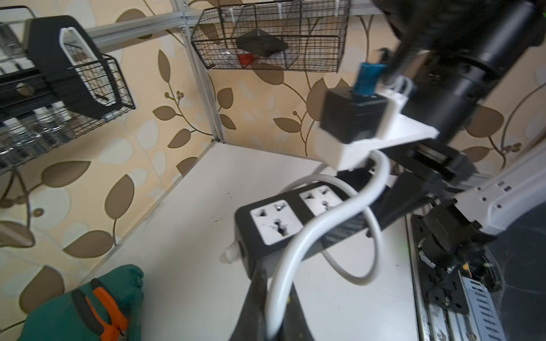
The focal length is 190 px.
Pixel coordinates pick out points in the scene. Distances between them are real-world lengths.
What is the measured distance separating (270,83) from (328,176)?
0.553m

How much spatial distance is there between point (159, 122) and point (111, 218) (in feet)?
0.948

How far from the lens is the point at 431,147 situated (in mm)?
153

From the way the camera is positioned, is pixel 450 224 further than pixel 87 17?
No

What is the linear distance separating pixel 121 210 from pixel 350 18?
776 millimetres

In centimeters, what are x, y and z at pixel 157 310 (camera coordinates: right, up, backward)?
(-24.1, -27.7, -40.0)

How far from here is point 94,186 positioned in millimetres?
468

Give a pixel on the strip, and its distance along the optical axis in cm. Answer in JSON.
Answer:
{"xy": [276, 221], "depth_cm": 15.7}

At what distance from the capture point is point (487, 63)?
140mm

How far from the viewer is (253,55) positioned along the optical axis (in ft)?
1.726

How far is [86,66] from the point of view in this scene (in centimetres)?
29.5

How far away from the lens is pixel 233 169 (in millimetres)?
690

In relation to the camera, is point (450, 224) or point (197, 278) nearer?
point (450, 224)

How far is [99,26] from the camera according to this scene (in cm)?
42.3

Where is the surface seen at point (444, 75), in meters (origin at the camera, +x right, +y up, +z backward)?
(0.139, 0.071, -0.154)

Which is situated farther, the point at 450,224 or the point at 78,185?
the point at 78,185

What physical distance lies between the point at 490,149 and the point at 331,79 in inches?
19.05

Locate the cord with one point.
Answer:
(325,218)

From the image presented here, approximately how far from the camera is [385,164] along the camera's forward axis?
12.4 cm

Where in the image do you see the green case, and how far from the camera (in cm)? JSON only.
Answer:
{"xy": [59, 319], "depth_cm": 35.3}
